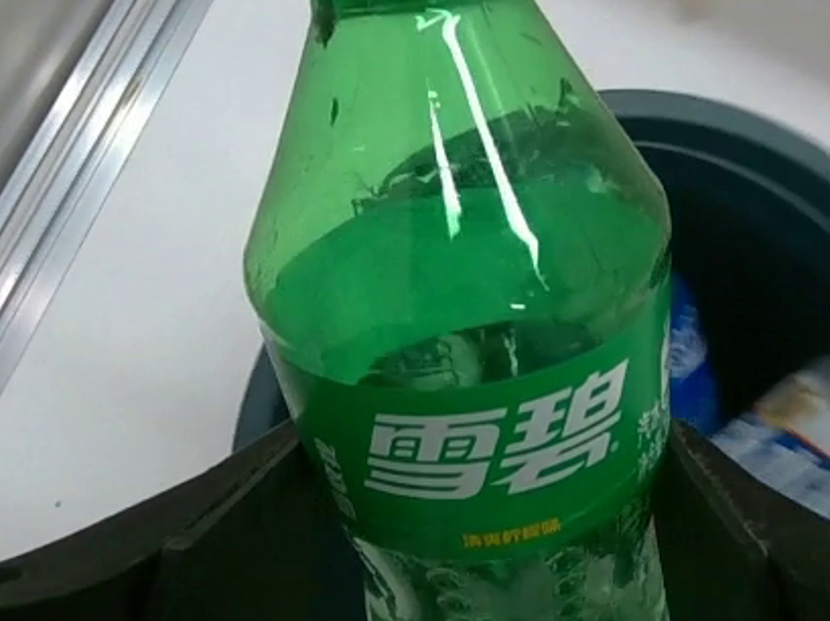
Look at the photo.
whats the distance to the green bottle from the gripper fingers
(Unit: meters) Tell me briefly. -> About 0.060 m straight-line.
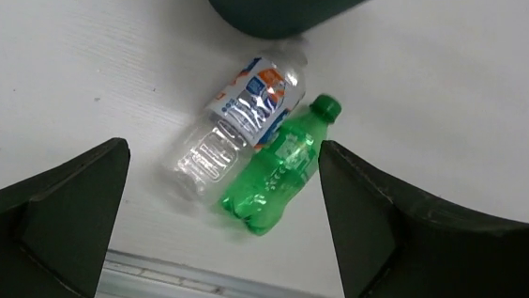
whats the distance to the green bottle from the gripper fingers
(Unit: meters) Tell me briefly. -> About 0.207 m straight-line.
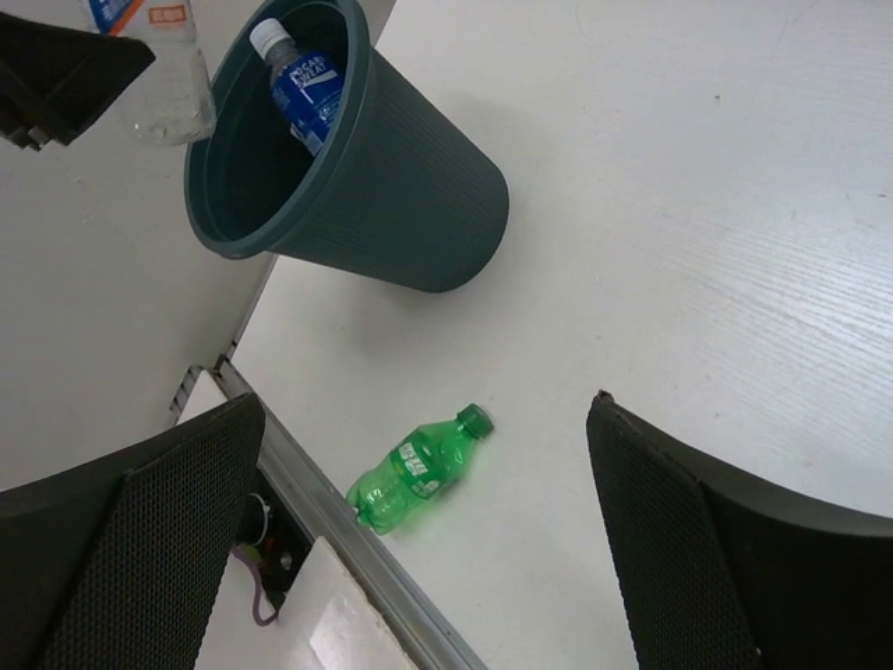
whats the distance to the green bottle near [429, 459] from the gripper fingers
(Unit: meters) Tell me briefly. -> About 0.375 m straight-line.
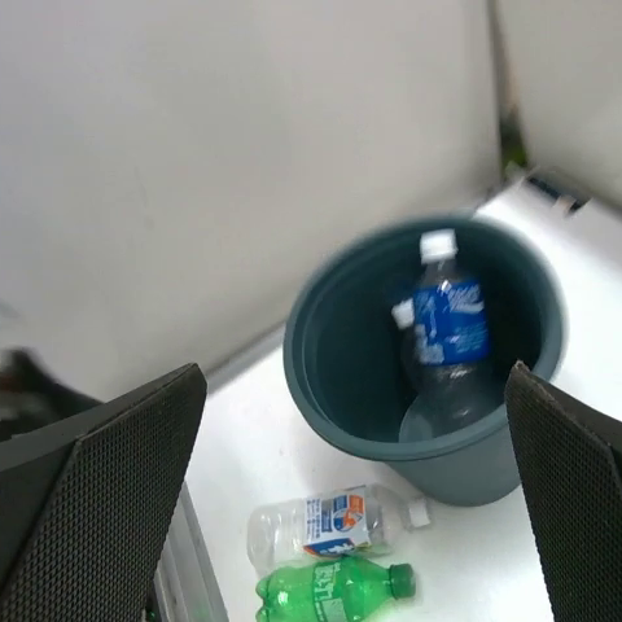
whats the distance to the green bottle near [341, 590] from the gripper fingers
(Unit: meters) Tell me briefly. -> About 0.420 m straight-line.
